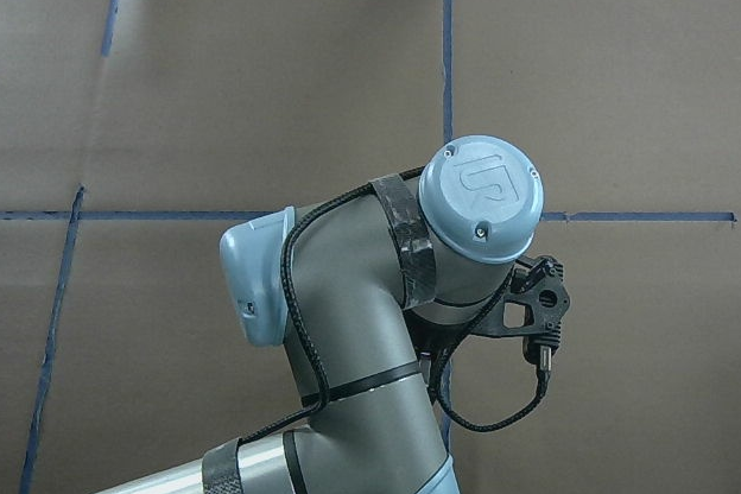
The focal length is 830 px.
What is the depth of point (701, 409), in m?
0.825
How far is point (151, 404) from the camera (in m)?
0.823
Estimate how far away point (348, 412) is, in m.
0.477
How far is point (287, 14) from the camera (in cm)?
98.8
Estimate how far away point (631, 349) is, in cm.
84.8
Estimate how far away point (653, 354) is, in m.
0.848
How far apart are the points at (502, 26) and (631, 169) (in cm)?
23.6
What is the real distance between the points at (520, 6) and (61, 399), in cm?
67.6
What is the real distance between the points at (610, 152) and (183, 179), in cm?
47.4
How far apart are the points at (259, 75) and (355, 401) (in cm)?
61.3
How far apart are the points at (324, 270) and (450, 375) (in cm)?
37.1
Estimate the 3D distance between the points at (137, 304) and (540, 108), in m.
0.490
